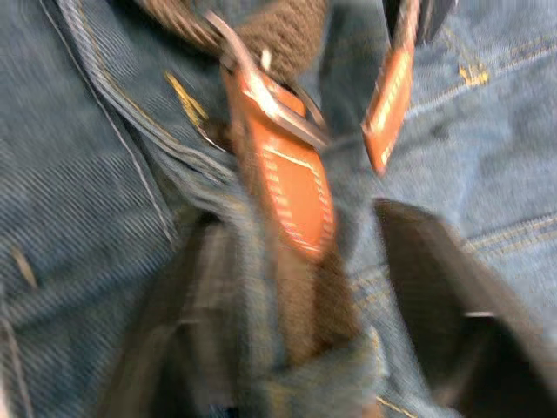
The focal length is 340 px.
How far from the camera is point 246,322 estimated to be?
86 mm

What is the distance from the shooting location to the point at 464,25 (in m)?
0.19

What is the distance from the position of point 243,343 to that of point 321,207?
43 millimetres

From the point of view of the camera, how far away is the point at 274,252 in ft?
0.29

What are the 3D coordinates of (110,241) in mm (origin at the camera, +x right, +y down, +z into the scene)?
(-43, 9, 87)

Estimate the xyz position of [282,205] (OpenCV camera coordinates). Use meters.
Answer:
(0.001, 0.000, 0.090)

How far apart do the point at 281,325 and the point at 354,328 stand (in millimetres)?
20

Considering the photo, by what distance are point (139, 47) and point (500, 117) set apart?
0.17m

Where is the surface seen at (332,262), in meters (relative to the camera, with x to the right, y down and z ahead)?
(0.015, 0.015, 0.095)

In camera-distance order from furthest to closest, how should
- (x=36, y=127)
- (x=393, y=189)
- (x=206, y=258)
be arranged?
(x=393, y=189), (x=36, y=127), (x=206, y=258)

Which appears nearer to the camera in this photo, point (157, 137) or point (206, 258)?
point (206, 258)

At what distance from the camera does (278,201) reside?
0.09 metres

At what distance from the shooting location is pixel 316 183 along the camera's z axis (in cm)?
10.1

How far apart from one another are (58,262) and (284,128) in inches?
2.61

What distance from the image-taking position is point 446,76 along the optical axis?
17.5 centimetres

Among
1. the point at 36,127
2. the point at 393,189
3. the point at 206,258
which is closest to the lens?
the point at 206,258

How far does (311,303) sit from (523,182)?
4.97 inches

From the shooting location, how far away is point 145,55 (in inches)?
4.19

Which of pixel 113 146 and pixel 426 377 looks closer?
pixel 426 377

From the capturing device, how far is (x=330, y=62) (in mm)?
152

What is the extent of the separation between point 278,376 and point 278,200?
0.142ft

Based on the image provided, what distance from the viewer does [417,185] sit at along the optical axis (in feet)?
0.45

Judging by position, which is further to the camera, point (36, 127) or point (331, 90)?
point (331, 90)
